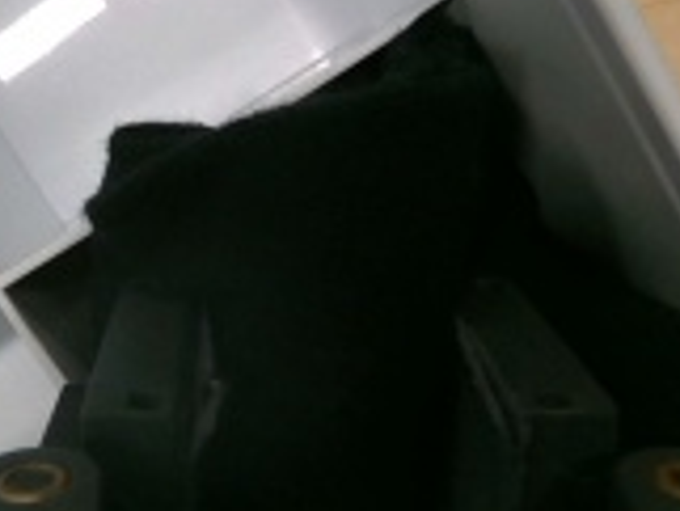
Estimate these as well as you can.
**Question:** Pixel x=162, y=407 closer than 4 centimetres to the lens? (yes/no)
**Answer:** No.

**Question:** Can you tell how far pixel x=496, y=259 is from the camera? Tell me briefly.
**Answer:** Approximately 10.1 centimetres.

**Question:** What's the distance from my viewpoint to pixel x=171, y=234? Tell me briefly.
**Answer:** Looks like 8.9 centimetres.

